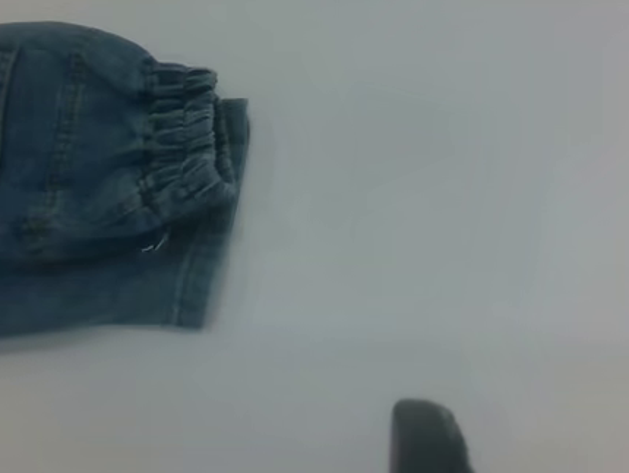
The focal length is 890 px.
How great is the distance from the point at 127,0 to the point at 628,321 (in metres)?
0.434

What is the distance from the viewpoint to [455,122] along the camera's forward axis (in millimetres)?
599

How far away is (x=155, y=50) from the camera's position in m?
0.649

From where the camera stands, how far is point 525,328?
0.499 metres

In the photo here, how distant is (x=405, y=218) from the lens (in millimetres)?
547

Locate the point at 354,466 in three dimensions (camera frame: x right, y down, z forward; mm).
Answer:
(20, 115, 449)

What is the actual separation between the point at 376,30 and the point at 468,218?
7.36 inches

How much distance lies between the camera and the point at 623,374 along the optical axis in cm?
48.2

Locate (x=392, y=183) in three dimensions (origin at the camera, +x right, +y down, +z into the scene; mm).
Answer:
(49, -33, 565)

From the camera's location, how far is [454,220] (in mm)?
546

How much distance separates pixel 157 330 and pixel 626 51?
38.4 centimetres

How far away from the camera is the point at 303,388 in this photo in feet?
1.560

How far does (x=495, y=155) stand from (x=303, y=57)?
158 mm

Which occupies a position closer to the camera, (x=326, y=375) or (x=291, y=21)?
(x=326, y=375)

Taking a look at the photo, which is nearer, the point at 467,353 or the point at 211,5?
the point at 467,353

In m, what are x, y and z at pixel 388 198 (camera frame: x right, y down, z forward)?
(0.046, -0.024, 0.557)

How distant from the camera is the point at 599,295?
1.680 feet

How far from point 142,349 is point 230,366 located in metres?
0.051

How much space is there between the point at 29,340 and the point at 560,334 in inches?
11.54

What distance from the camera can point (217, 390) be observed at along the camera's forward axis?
47.5 cm
